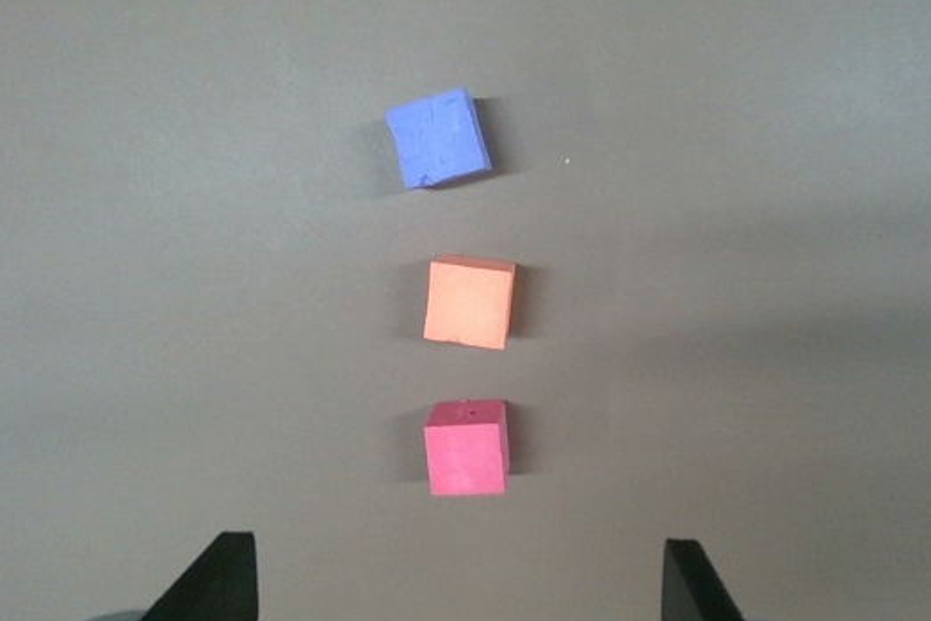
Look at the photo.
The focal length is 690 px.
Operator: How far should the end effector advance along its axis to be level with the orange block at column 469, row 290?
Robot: Approx. 36.3 cm.
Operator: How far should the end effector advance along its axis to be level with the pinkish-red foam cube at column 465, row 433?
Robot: Approx. 37.4 cm.
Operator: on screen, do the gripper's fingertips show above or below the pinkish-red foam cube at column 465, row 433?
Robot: Below.
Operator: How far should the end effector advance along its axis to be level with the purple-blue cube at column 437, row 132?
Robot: Approx. 35.1 cm.
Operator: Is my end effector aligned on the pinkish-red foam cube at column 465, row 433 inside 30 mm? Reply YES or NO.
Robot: NO.
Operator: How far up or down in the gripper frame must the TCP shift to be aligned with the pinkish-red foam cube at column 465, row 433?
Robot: Down: 6.2 cm.
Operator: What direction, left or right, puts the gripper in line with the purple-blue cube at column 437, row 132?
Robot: Left!
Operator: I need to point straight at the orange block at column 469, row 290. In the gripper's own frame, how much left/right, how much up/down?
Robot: Left: 1.7 cm, up: 5.0 cm.
